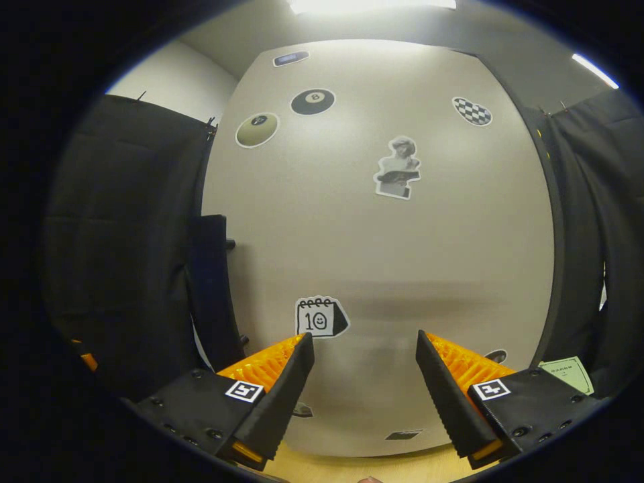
What distance separates the point at column 254, row 351 from the camera, in cm?

17.4 centimeters.

What distance separates the point at column 458, row 113 from the camera, in cm?

15.1 centimeters.

What distance separates the point at column 316, row 278 from the camera, in cm?

16.7 centimeters.

What distance separates the point at column 256, row 351 from the camera, in cm?

17.4 centimeters.

What distance separates the point at column 199, row 330 from the camera, in cm?

16.1 centimeters.

What distance separates the point at column 257, row 389 from the camera, in cm?

6.8 centimeters.

For this image, determine the depth of the point at column 402, row 124. [cm]

16.2 centimeters.

Report the point-to-point distance between the point at column 402, row 124 and the point at column 257, row 389. [cm]

23.9 centimeters.

